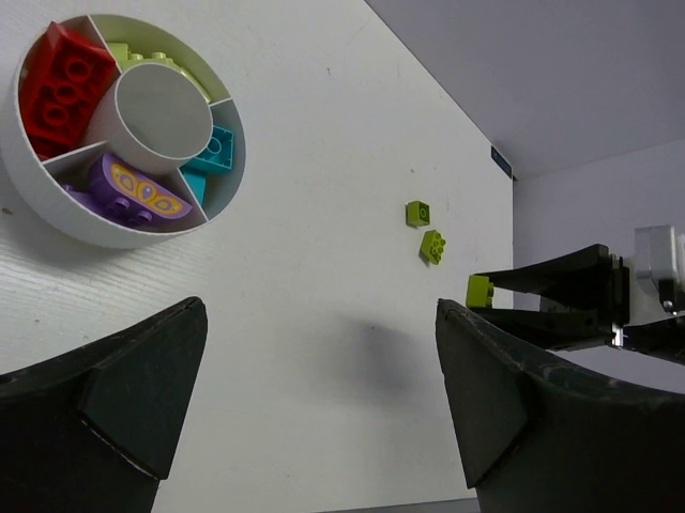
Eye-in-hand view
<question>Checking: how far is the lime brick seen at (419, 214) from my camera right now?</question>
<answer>It's roughly 63.2 cm from the lens.</answer>
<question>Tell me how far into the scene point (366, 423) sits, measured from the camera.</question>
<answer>Roughly 52.1 cm from the viewpoint.</answer>
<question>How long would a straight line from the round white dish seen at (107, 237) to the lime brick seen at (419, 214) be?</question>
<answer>Roughly 45.3 cm.</answer>
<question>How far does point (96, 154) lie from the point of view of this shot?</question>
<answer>Roughly 25.6 cm.</answer>
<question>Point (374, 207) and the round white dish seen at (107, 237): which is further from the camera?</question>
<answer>I'd go with point (374, 207).</answer>
